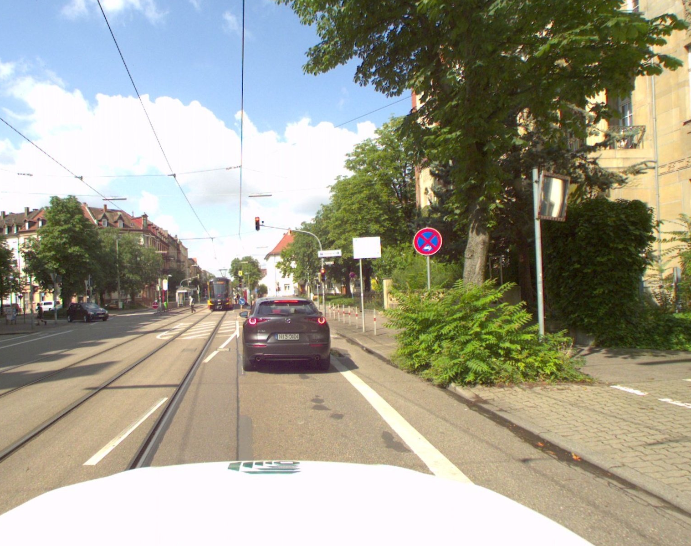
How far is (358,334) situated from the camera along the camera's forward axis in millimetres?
16404

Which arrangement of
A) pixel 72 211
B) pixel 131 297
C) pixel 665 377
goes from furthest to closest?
pixel 131 297, pixel 72 211, pixel 665 377

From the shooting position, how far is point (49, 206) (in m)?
42.1

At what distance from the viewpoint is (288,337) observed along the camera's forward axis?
28.2 feet

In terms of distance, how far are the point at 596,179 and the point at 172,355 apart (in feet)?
44.4

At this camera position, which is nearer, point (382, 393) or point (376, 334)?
point (382, 393)

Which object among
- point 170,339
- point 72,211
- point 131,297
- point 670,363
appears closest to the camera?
point 670,363

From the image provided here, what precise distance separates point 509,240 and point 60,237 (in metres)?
44.6

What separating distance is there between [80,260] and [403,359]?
44677 mm

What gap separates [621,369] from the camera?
826 centimetres

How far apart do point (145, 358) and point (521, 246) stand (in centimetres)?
1164

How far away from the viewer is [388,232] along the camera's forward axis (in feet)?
120

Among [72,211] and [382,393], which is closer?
[382,393]

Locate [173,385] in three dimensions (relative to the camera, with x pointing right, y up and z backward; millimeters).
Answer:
(-3003, -1914, -7129)

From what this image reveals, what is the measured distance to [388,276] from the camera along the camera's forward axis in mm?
24765

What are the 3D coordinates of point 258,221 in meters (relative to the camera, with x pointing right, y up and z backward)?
(-5.75, 3.26, -27.80)

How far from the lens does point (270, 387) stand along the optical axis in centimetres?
804

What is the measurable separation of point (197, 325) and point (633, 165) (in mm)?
19121

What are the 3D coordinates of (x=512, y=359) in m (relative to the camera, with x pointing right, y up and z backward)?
(2.58, -1.41, -7.82)

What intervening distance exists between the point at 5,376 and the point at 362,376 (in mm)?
7439

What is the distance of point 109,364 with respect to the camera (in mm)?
9349

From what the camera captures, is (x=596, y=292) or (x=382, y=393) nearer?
(x=382, y=393)

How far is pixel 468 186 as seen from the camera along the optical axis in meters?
9.06
